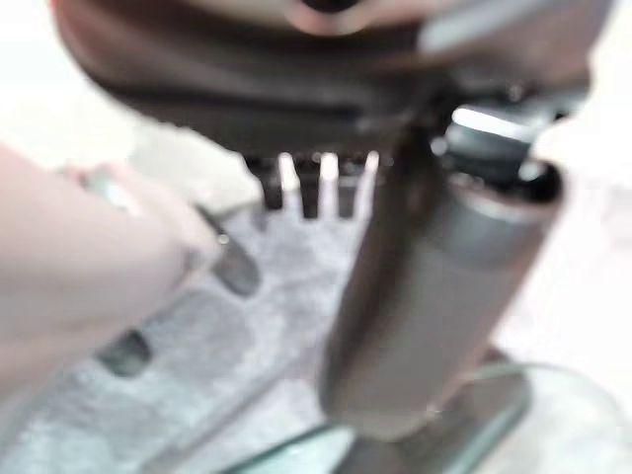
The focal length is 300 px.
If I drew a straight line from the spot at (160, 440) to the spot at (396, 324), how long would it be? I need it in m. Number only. 0.646
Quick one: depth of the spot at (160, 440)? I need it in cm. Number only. 52.6
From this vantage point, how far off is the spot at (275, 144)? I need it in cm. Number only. 6.1
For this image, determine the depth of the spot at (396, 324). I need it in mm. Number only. 61
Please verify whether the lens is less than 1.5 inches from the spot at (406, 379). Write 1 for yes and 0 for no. 0
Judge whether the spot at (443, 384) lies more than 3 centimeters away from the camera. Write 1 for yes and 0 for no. 1
